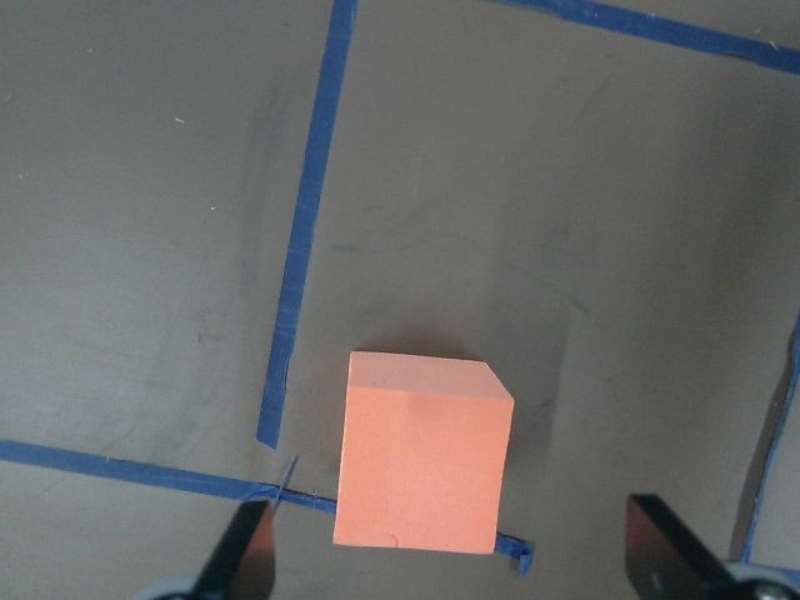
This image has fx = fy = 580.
What gripper opening do I need for the orange block at pixel column 426, row 419?
1: 2.8 centimeters
2: 5.8 centimeters
3: 1.3 centimeters
=> 2
How far is the orange block at pixel column 426, row 419 from me, looking through this camera?
1: 21.0 centimeters
2: 43.9 centimeters
=> 1
